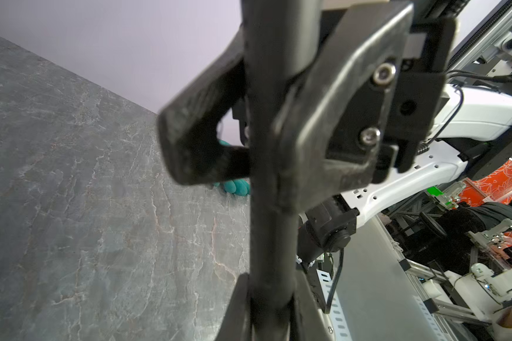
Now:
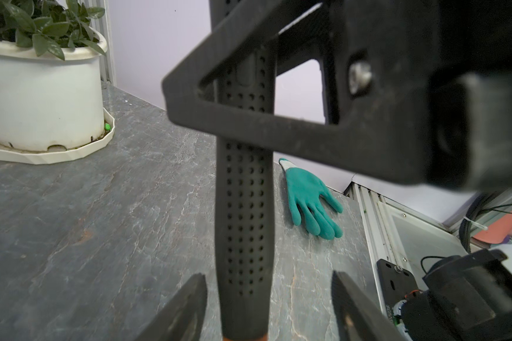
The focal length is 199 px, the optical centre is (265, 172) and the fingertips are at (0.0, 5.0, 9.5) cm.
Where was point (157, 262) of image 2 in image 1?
[71, 223]
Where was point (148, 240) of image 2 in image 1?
[54, 203]
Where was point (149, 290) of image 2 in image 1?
[65, 248]
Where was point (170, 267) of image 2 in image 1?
[87, 226]
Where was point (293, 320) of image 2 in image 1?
[214, 255]
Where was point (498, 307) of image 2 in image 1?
[333, 214]
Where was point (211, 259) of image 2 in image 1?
[134, 217]
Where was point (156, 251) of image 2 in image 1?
[67, 213]
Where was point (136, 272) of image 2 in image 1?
[44, 234]
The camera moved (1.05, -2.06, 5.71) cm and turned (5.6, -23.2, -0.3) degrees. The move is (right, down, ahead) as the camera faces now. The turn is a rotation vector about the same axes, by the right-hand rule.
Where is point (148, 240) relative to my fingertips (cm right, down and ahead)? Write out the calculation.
In image 1: (54, 203)
Lens distortion: small
Without the rotation = (54, 203) rotated by (-5.6, 23.2, 0.3) degrees = (177, 212)
Parallax in x = 177 - 148 = 29 px
Pixels from centre = 177 - 265 = -88 px
Depth = (focal length * move right - pixels from centre * move ahead) / parallax = (199 * 1.05 - (-88) * 5.71) / 29 = (208.95 - (-502.48)) / 29 = 711.43 / 29 = 24.5 cm
Right of the camera ~ -14.5 cm
Down from the camera ~ 7.9 cm
Offset = (right, down, depth) - fingertips = (-14.5, 7.9, 24.5) - (0.0, 5.0, 9.5) = (-14.5, 2.9, 15.0) cm
Between the fingers? no
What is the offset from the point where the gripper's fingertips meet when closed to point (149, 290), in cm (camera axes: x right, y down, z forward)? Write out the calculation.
In image 1: (65, 248)
Lens distortion: small
Without the rotation = (65, 248) rotated by (-5.6, 23.2, 0.3) degrees = (181, 249)
Parallax in y = 249 - 290 = -41 px
Pixels from centre = 249 - 172 = 77 px
Depth = (focal length * move down - pixels from centre * move ahead) / parallax = (199 * (-2.06) - 77 * 5.71) / (-41) = (-409.94 - 439.67) / (-41) = -849.61 / (-41) = 20.7 cm
Right of the camera ~ -12.2 cm
Down from the camera ~ 11.6 cm
Offset = (right, down, depth) - fingertips = (-12.2, 11.6, 20.7) - (0.0, 5.0, 9.5) = (-12.2, 6.6, 11.2) cm
Between the fingers? no
